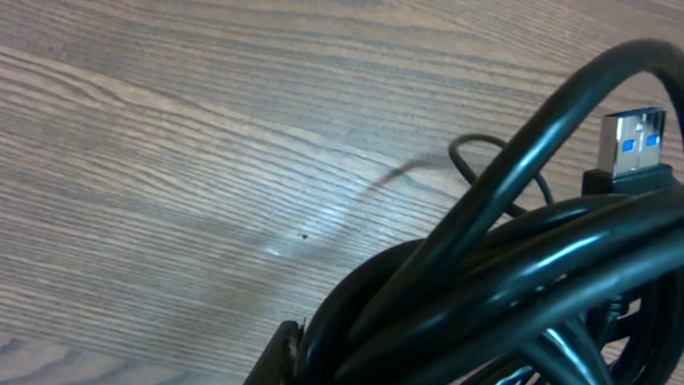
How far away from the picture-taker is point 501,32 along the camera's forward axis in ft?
1.065

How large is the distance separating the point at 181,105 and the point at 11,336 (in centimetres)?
16.4

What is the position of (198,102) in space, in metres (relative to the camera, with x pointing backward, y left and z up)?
(-0.261, 0.094, 0.059)

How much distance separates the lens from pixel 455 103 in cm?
30.3

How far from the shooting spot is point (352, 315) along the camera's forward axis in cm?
8.0

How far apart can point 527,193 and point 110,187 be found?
0.288 metres

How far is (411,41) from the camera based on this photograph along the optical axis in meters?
0.305

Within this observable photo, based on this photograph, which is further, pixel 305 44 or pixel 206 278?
pixel 305 44

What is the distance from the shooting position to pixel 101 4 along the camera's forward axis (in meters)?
0.259

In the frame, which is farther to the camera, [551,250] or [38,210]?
[38,210]

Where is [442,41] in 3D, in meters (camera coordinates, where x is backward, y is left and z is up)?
(-0.311, -0.077, 0.116)

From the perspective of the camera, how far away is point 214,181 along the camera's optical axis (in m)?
0.254

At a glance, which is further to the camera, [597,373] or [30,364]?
[30,364]

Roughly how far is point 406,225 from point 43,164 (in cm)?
23.0

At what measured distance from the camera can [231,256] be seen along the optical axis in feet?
0.813

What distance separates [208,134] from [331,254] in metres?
0.111

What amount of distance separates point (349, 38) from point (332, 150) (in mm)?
86

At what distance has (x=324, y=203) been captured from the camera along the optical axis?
0.267m

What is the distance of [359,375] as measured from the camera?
0.071 metres

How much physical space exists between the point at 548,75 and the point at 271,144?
0.231 meters

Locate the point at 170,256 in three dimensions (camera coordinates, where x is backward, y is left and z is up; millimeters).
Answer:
(-240, 105, -39)

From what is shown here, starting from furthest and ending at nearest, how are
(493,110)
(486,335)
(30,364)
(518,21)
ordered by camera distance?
(518,21) → (493,110) → (30,364) → (486,335)

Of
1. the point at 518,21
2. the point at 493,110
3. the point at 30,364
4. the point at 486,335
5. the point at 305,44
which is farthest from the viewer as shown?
the point at 518,21
